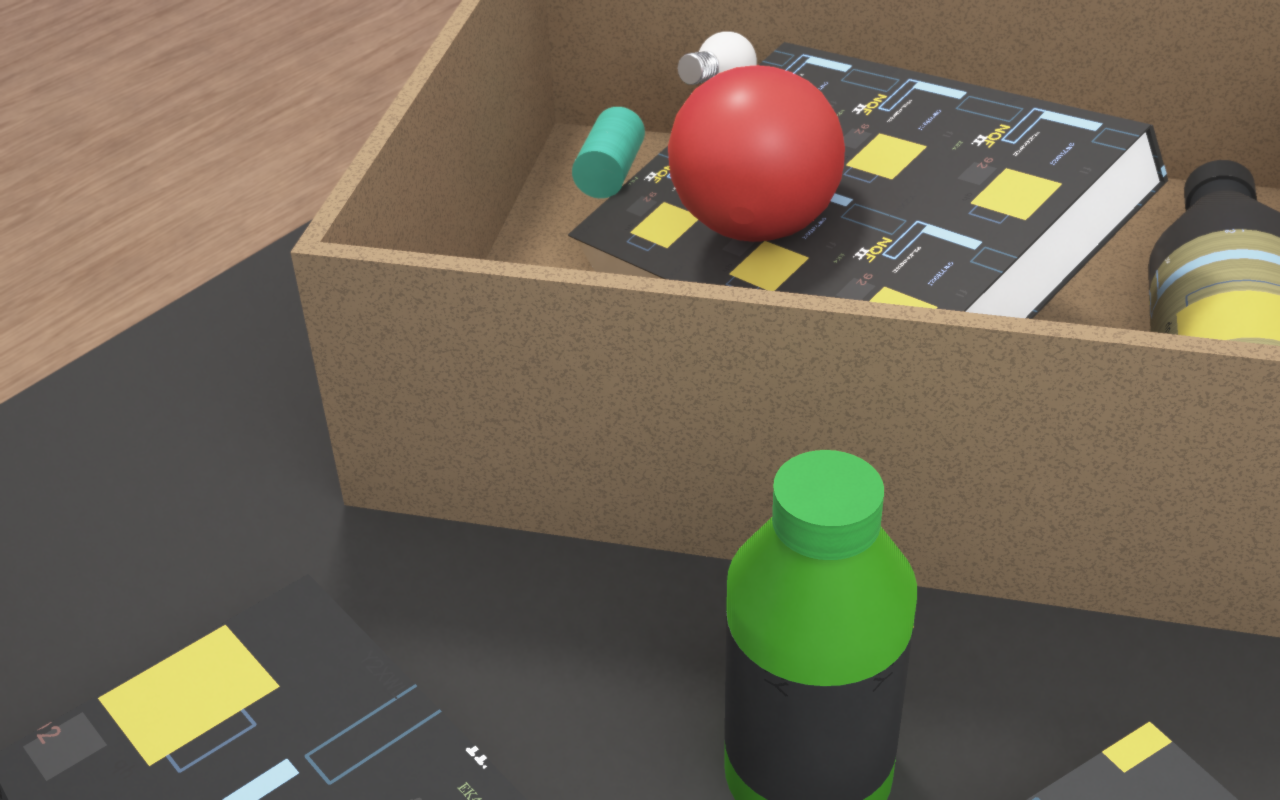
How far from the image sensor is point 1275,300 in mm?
572

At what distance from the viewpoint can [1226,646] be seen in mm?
532

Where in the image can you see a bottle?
(817,639)

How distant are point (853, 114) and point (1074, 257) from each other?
0.431 feet

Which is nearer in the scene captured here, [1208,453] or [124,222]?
[1208,453]

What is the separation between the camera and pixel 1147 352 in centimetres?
47.0

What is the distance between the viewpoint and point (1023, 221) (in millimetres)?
556

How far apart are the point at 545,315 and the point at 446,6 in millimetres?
1981

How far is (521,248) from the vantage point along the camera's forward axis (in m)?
0.723

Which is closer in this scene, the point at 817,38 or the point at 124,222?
the point at 817,38

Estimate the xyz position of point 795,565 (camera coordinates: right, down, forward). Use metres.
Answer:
(0.043, 0.045, 0.419)

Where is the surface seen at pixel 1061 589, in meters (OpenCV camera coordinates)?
(0.149, 0.067, 0.543)

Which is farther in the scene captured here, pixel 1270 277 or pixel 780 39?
pixel 780 39

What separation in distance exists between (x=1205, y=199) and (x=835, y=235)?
0.564ft

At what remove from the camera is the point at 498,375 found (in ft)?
1.758

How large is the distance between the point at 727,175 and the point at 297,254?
0.528 ft

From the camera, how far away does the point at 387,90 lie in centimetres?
218.8

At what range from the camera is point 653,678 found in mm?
528
